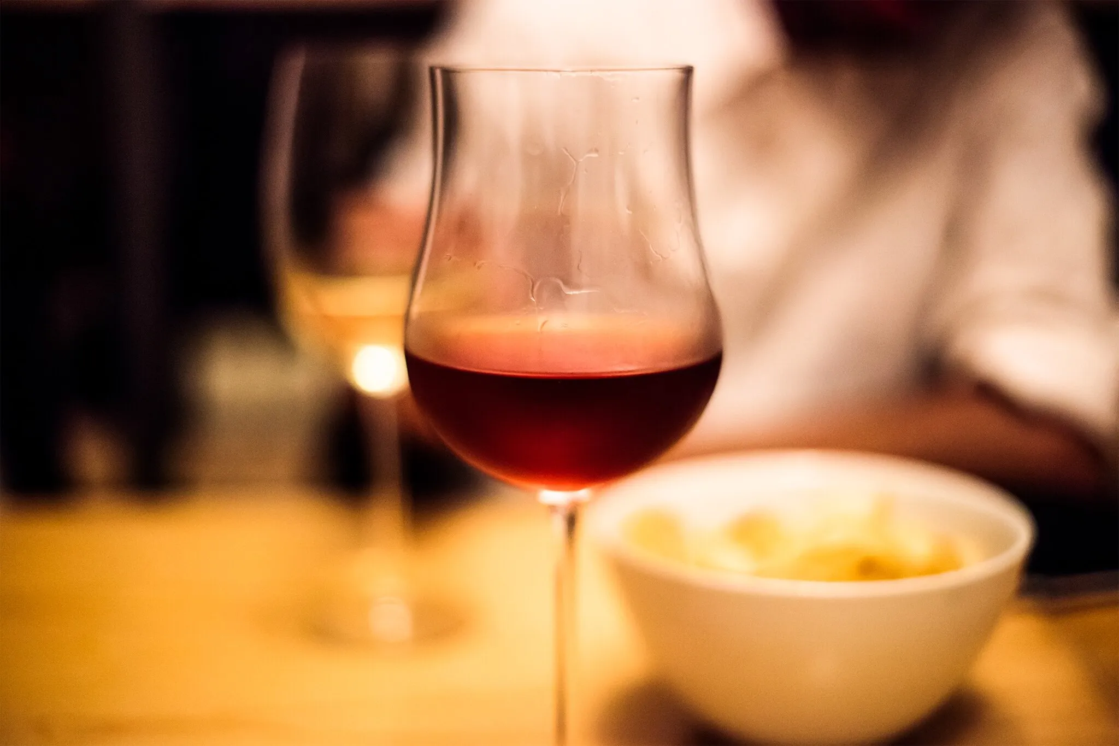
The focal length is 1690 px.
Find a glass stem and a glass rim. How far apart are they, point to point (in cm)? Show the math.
Glass stem: at (385, 530), depth ≈ 60.5 cm
Glass rim: at (564, 68), depth ≈ 39.3 cm
Gap in the image plane ≈ 14.2 cm
Depth gap = 60.5 − 39.3 = 21.2 cm
Straight-line distance = √(gap in the image plane² + depth gap²) = √(14.2² + 21.2²) = 25.5 cm
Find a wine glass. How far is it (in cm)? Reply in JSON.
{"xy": [347, 297], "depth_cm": 55.7}
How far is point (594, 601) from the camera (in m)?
0.543
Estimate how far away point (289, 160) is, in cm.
55.2
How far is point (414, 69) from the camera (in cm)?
55.7
